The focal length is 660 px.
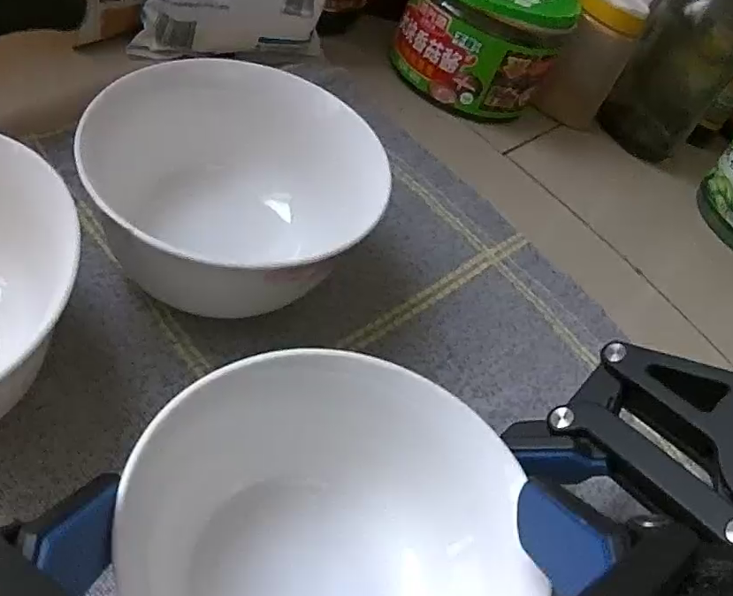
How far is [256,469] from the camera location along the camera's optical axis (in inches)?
6.44

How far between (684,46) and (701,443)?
1.051 ft

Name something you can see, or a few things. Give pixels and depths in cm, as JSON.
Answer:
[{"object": "green-lidded jar", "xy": [482, 34], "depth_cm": 33.6}, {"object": "table", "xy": [601, 194], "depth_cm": 37.7}, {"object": "grey mat", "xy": [469, 300], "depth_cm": 27.9}]

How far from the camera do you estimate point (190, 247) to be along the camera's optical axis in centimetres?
24.3

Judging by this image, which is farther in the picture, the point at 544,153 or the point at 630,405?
the point at 544,153

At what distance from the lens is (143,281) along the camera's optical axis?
0.684 feet

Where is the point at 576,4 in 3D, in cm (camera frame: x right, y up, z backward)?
(12.7, 17.7, -35.5)

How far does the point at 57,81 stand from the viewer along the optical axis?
291 mm

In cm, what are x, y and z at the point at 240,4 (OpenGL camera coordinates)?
(-6.4, 15.5, -31.8)

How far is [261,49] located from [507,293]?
18.8cm

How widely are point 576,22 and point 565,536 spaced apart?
1.052 feet

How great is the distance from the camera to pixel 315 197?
0.833ft

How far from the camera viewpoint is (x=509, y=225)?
32.3cm

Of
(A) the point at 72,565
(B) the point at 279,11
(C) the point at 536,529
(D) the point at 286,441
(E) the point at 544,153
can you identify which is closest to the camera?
(A) the point at 72,565

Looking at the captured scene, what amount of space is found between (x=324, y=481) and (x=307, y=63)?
26.5cm

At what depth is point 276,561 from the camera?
0.16 metres

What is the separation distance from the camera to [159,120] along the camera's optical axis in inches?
9.30

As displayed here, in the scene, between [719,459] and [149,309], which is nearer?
[719,459]
